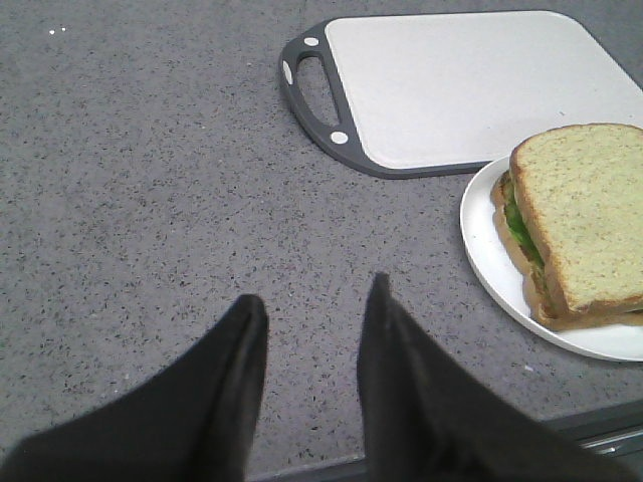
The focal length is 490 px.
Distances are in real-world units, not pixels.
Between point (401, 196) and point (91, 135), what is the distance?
0.875ft

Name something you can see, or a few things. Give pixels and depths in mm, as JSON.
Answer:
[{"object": "plate", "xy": [487, 252], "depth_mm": 365}, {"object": "bread", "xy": [593, 211], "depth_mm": 322}]

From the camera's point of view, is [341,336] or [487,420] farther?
[341,336]

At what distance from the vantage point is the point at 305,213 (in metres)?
0.383

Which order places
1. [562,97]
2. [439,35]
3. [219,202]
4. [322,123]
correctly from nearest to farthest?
[219,202] < [322,123] < [562,97] < [439,35]

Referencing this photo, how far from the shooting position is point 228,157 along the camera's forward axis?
41.7 cm

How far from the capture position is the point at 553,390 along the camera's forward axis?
1.002 feet

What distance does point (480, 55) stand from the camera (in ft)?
1.725

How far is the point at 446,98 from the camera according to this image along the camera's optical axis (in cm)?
47.6

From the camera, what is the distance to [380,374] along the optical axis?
10.6 centimetres

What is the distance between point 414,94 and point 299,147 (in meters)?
0.132

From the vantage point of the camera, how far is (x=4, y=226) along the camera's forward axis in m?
0.358

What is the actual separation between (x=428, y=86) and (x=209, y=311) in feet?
1.010

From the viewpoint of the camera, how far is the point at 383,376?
103mm

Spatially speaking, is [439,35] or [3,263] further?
[439,35]

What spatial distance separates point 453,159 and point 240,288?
0.213 meters

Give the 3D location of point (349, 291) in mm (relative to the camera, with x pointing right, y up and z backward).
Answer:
(18, -51, -341)

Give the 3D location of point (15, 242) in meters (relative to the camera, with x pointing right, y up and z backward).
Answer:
(-0.216, -0.017, -0.350)
